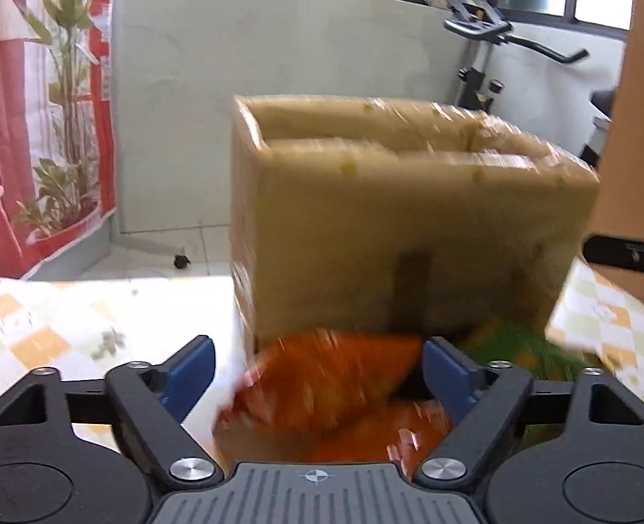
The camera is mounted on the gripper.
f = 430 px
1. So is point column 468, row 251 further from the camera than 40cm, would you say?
nope
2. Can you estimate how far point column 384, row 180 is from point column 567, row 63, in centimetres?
124.7cm
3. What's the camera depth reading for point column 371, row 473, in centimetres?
6.0cm
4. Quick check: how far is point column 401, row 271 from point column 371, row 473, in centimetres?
21.1cm
